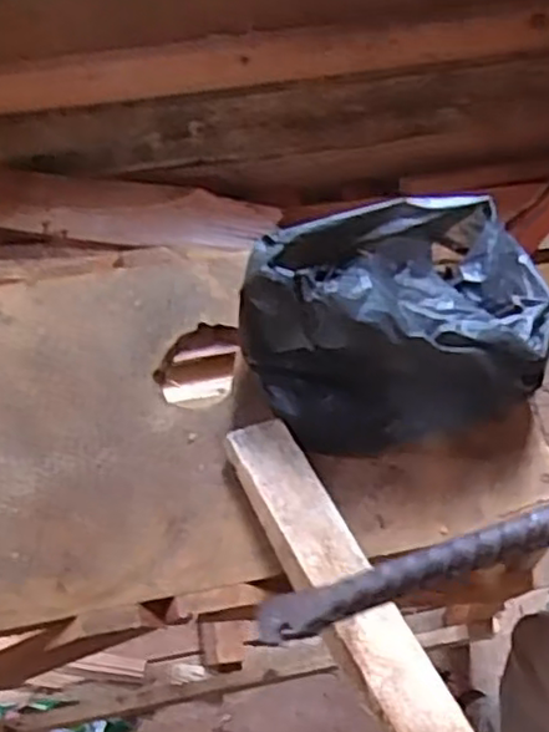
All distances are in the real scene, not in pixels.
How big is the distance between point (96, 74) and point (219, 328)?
2.083 ft

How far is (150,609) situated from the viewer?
0.57m

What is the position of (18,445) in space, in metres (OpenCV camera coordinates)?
(-0.204, 0.065, 0.628)

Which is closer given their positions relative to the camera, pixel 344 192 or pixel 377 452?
pixel 377 452

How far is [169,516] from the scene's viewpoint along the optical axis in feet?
1.98

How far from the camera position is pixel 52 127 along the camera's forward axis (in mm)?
1239

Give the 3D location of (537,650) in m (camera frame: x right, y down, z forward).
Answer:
(0.257, 0.280, 0.746)

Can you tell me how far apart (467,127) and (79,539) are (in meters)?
1.08

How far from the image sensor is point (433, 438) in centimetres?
64.0

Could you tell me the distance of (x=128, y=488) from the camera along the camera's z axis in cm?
61.4

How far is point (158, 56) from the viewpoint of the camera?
117.1 centimetres

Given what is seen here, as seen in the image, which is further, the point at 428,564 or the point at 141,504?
the point at 141,504

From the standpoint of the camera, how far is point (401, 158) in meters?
1.45

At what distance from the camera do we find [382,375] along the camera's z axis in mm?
616

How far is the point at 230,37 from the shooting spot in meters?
1.17

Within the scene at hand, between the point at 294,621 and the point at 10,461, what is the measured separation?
28.4cm

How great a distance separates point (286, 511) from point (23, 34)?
813mm

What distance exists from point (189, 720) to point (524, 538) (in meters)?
0.82

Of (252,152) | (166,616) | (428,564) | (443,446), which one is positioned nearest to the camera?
(428,564)

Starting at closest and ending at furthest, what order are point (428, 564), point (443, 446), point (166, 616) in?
point (428, 564) → point (166, 616) → point (443, 446)

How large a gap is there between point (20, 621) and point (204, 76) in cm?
89.4

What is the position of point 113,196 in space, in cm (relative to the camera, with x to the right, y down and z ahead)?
(-26.1, -26.9, 133.0)

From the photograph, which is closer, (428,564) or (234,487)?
(428,564)
